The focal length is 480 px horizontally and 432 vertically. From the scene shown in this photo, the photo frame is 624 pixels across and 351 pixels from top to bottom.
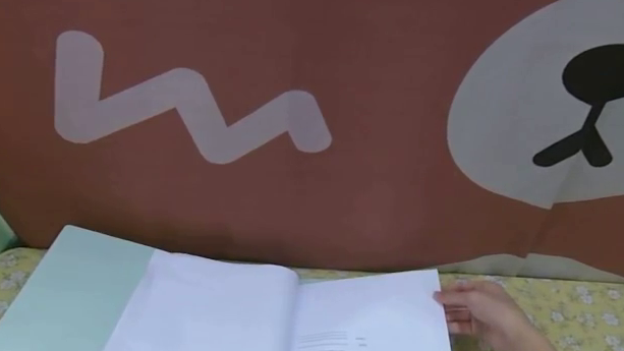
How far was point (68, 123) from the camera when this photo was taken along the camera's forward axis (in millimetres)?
547

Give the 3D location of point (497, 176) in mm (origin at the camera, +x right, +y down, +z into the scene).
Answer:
(225, 2, 573)

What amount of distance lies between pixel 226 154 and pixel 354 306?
253 mm

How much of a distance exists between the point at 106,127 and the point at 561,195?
1.779ft

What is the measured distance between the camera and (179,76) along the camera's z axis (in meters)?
0.511

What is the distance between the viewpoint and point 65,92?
0.528 metres

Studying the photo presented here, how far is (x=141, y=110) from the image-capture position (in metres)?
0.535

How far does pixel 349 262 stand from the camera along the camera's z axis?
2.205 feet

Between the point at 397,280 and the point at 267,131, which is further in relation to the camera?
the point at 397,280

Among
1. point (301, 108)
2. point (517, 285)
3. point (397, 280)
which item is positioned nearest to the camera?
point (301, 108)

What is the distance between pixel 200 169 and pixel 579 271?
56.0 centimetres

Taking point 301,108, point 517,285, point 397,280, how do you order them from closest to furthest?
point 301,108 < point 397,280 < point 517,285

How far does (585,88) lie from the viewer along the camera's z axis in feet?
1.684

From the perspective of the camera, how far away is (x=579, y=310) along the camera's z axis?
63.1 cm

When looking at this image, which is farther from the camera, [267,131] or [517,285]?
[517,285]

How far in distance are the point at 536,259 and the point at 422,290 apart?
207mm

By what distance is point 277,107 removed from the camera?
0.525 meters

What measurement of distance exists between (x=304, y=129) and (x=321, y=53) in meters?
0.089

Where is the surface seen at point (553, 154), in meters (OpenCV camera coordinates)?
(0.284, -0.028, 0.555)

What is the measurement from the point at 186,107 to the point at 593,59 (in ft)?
1.394

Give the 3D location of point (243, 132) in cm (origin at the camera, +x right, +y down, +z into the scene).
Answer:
(-7.3, -5.0, 53.8)

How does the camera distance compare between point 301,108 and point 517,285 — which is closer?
point 301,108

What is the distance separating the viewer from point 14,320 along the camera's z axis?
49.4cm
